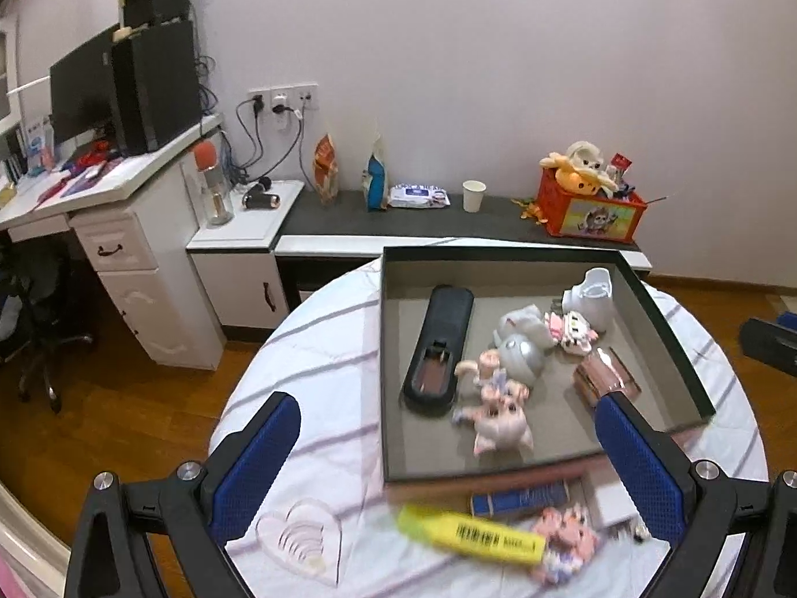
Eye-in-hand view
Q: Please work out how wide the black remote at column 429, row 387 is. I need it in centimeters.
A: 4.2 centimeters
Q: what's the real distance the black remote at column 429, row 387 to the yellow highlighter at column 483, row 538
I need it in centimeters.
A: 13.5 centimeters
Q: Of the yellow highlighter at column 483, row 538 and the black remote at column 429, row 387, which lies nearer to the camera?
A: the yellow highlighter
